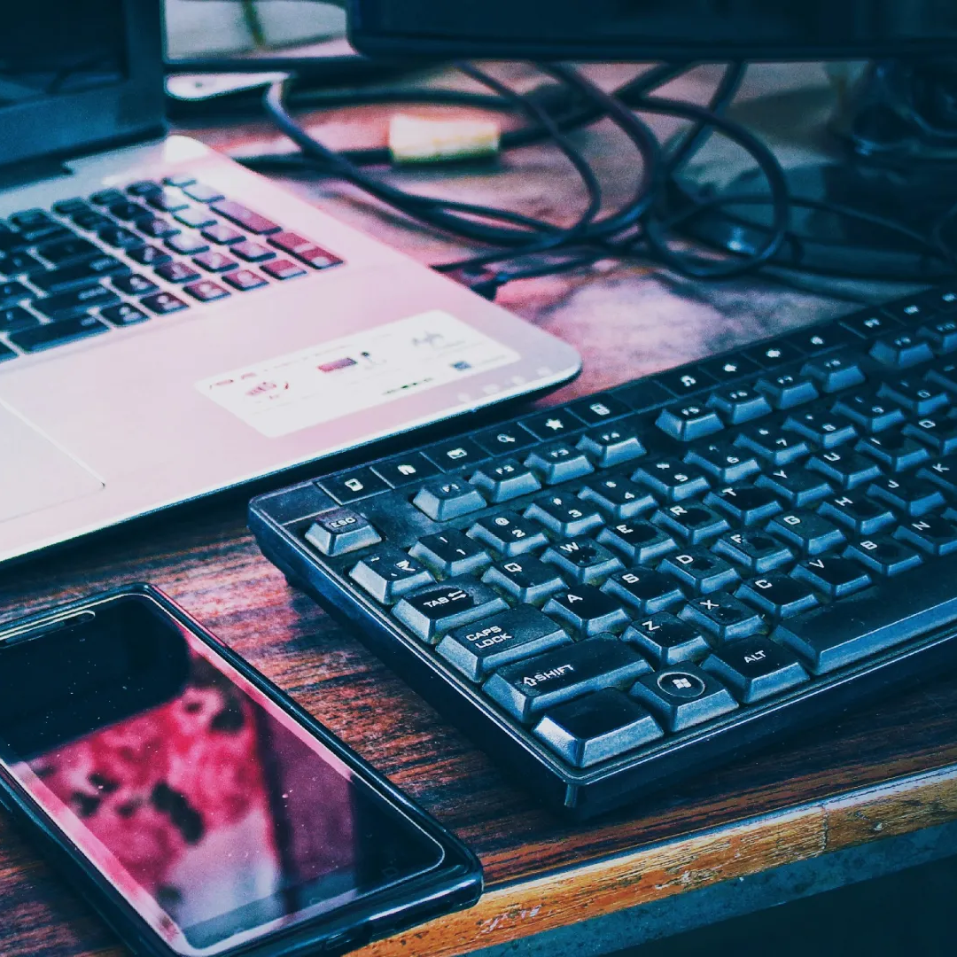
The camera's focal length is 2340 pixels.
* **est. distance the point at x=864, y=378 to the shift key @ x=564, y=674 (cm):** 19.7
* **the shift key @ x=564, y=674 depth value (cm):** 57.1
* **farther object (the point at x=864, y=378 | the point at x=817, y=766):** point at x=864, y=378
* **sensor-to-point at x=114, y=290 distance (cm):** 80.1
* **depth reading for the point at x=750, y=516 (cm):** 63.3
* **direct distance the point at x=114, y=290–the point at x=817, y=766 (cm):** 31.5
